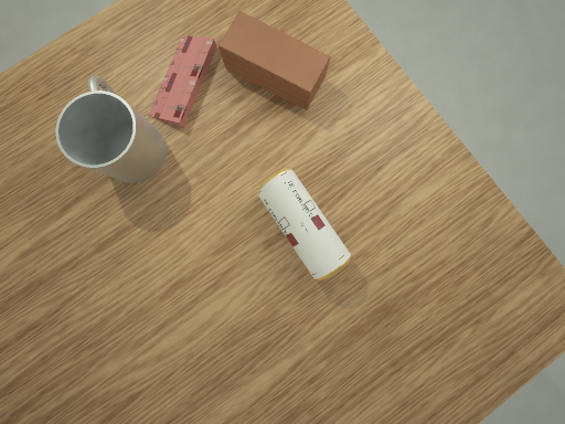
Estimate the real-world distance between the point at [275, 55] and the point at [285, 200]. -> roughly 18.2 cm
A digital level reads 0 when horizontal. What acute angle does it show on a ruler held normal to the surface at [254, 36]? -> roughly 90 deg
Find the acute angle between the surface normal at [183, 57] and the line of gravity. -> roughly 18 deg
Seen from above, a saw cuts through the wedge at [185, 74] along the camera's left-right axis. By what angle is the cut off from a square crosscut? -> roughly 18 deg
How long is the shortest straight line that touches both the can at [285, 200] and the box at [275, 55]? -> roughly 9.4 cm
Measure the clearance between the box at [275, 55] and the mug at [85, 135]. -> roughly 12.8 cm
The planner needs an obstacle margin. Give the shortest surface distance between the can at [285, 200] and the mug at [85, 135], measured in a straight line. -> roughly 13.7 cm
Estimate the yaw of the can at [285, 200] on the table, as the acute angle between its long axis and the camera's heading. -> roughly 36 deg
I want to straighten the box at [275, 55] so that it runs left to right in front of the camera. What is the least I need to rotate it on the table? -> roughly 28 deg
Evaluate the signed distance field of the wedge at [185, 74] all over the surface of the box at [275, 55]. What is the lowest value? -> roughly 2.3 cm
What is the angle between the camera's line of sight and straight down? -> roughly 6 deg
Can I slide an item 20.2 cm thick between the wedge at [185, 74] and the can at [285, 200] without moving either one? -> no
